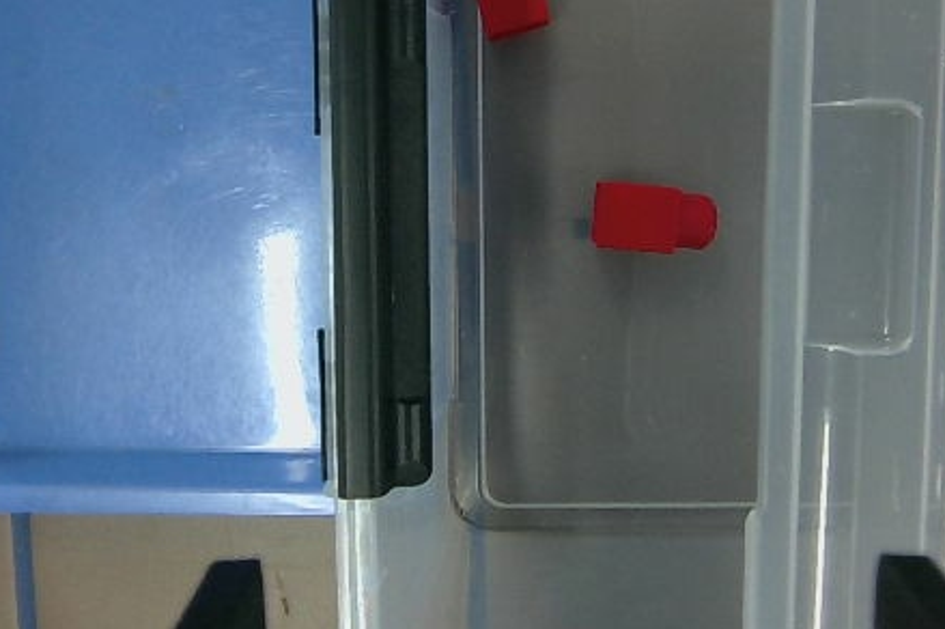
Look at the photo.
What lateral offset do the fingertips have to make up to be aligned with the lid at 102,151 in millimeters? The left/right displacement of the lid at 102,151 relative to the tool tip is 215 millimetres left.
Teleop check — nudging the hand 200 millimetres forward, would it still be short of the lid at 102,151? yes
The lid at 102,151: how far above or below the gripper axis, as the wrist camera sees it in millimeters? Measured in the wrist cam image, the lid at 102,151's vertical distance from the end effector's aim line is 49 millimetres up.
